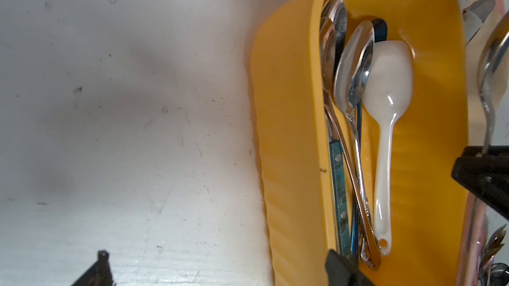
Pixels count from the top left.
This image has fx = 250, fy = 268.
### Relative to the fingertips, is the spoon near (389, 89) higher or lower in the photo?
The spoon near (389, 89) is higher in the photo.

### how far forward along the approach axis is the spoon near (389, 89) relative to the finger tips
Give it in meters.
Estimated 0.132 meters.

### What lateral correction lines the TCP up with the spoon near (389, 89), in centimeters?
That's 14.0 centimeters to the right.

